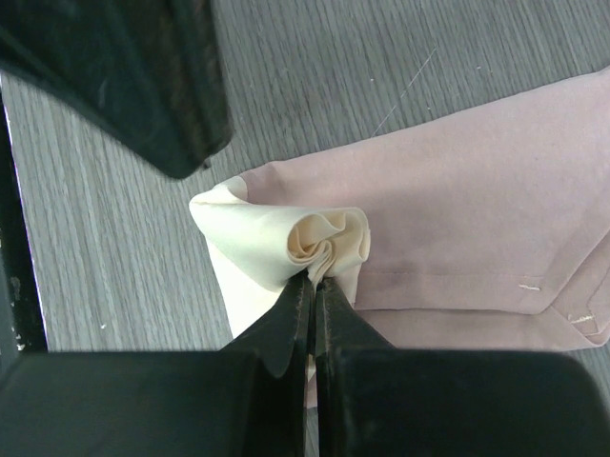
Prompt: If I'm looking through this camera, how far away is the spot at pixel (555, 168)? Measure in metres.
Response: 0.156 metres

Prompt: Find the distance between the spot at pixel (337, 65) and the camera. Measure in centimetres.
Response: 17.0 centimetres

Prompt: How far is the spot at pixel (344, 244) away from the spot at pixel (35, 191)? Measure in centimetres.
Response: 13.5 centimetres

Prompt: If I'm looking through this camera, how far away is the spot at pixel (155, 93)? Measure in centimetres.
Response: 7.0 centimetres

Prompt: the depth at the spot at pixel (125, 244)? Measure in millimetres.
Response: 170 millimetres

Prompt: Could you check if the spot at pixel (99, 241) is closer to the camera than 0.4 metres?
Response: yes

